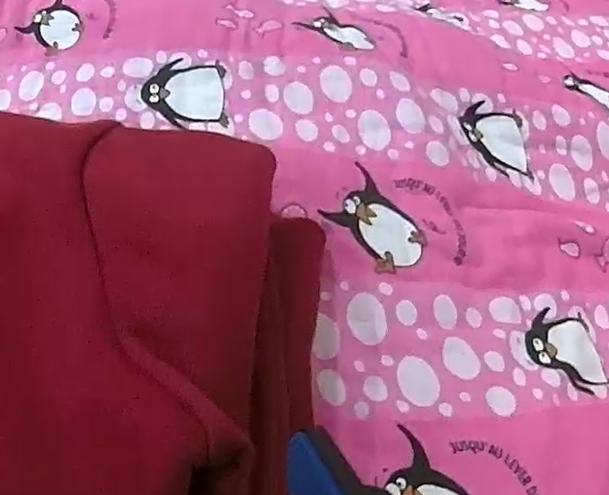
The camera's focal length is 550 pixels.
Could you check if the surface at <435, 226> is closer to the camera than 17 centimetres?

no

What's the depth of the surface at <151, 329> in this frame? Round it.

About 0.15 metres from the camera.

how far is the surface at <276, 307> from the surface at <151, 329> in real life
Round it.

Roughly 0.05 metres.

